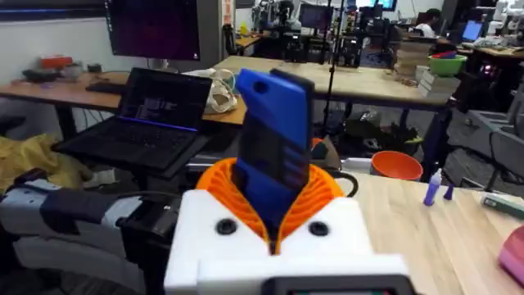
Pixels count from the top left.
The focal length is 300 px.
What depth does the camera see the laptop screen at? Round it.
The distance between the lens and the laptop screen is 100 cm.

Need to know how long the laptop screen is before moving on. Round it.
The actual length of the laptop screen is close to 29 cm.

